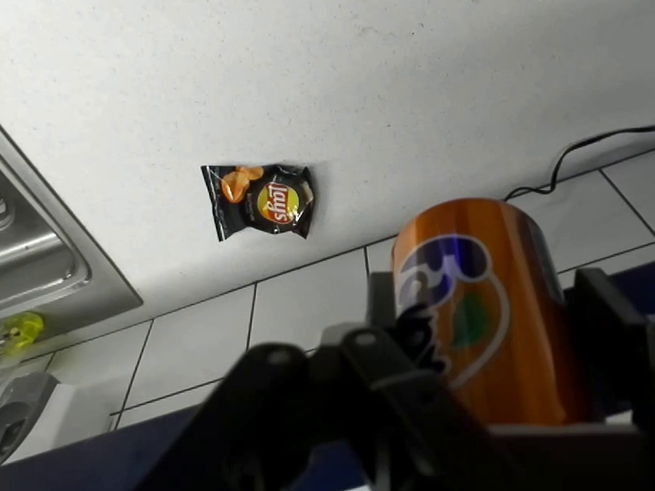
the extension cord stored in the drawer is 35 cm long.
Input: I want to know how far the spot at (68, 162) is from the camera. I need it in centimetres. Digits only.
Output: 86.6
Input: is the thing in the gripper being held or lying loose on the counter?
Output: it's being held in the gripper, up above the surface.
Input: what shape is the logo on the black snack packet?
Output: the logo is roundish, with a yellow circle and a red band across it.
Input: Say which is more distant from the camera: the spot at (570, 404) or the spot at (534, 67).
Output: spot at (534, 67)
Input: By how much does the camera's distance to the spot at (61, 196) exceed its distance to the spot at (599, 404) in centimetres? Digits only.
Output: 76.7
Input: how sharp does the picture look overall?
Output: it's a bit soft and grainy, but the main things are still easy to make out.
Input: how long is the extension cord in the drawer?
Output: 35 cm
